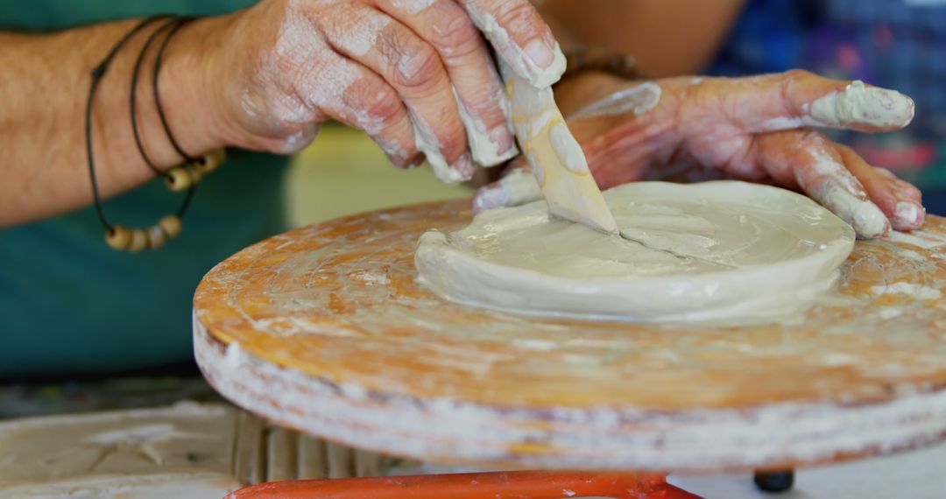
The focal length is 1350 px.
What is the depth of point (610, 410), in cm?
39.2
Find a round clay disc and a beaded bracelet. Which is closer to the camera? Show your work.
Round clay disc: pixel (645, 257), depth ≈ 49.0 cm
Beaded bracelet: pixel (172, 175), depth ≈ 64.6 cm
Depths: 49.0 < 64.6
Answer: round clay disc
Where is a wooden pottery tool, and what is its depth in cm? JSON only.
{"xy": [554, 156], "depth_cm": 52.5}
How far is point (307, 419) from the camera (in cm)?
41.7
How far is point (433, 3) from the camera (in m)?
0.528
